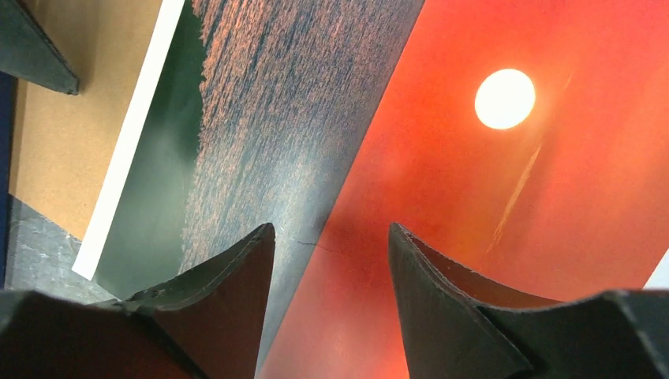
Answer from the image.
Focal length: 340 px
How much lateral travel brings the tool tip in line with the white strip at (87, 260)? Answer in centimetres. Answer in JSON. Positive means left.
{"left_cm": 16.9}
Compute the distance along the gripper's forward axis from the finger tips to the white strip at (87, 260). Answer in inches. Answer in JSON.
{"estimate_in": 1.1}
